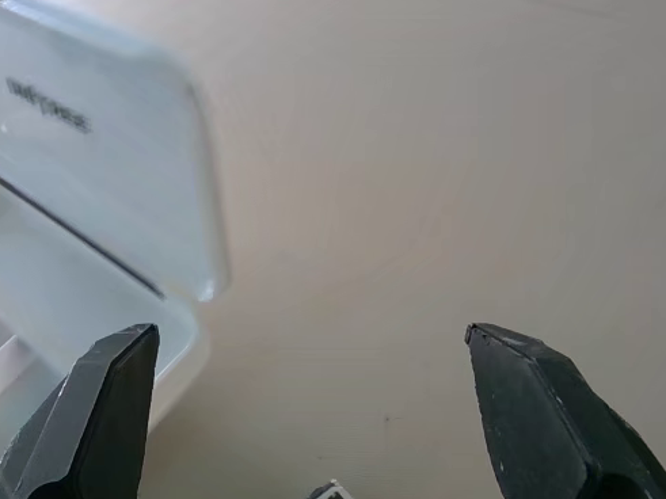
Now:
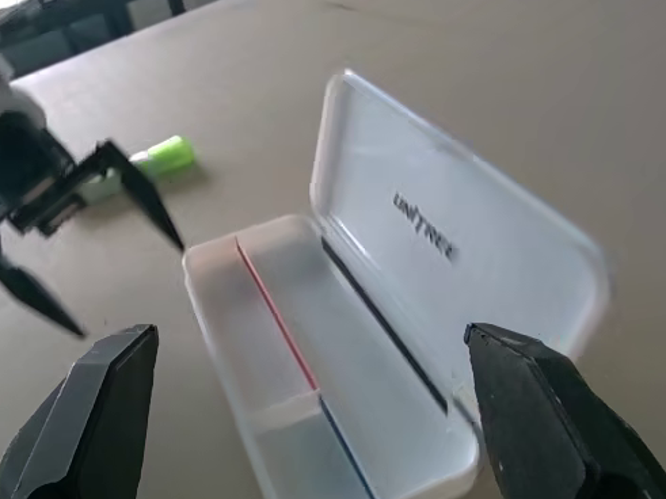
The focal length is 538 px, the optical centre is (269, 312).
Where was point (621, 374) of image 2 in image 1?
[459, 310]
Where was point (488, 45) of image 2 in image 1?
out of view
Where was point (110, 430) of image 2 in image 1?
on the gripper
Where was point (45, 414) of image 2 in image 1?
on the gripper
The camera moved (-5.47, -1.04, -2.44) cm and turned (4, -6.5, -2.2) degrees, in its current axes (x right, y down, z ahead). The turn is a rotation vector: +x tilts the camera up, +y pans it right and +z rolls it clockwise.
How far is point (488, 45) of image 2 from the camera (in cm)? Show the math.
Match in image 1: out of view, so can't triangulate
Estimated depth ≈ 52.6 cm
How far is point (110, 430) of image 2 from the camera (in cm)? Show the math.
Match in image 1: it moves with the camera, so can't triangulate
Estimated depth ≈ 9.6 cm
